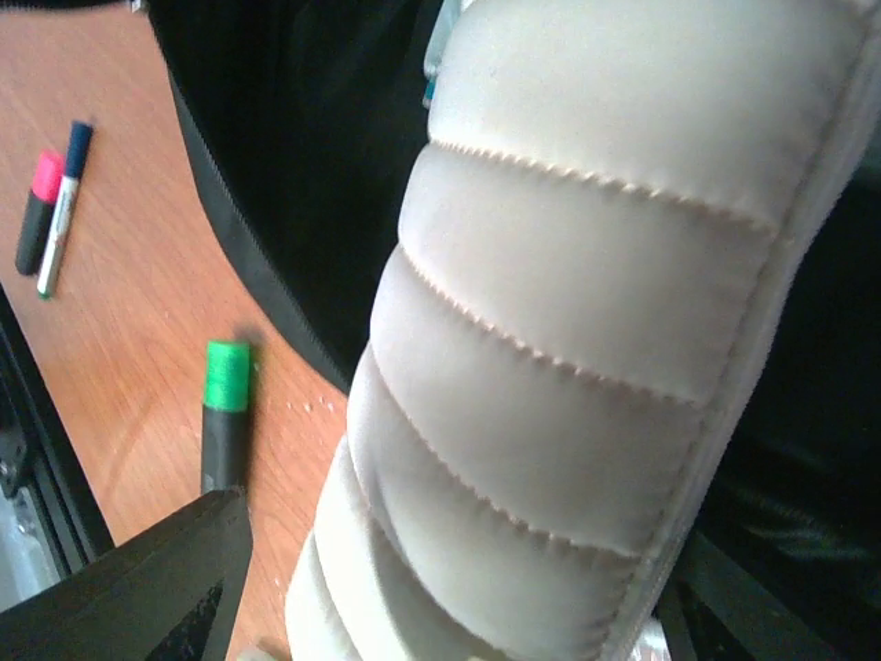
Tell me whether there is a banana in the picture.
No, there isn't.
What's the horizontal offset of the blue-capped pen at (64,208) from the tool tip in this view? A rough figure will do.
11 inches left.
Does the TCP fall short of the blue-capped pen at (64,208) after 18 inches along its heading? Write 1 for yes and 0 for no.
0
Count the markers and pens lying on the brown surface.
There are three markers and pens on the brown surface.
how far to strafe and how far to raise or lower to aim at the pouch at (592,303)
A rough figure will do.
1 inch right, then 2 inches up.
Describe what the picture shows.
A pale, shiny quilted fabric item is held up close above a brown wooden surface, with black fabric behind it and a few markers lying to the left.
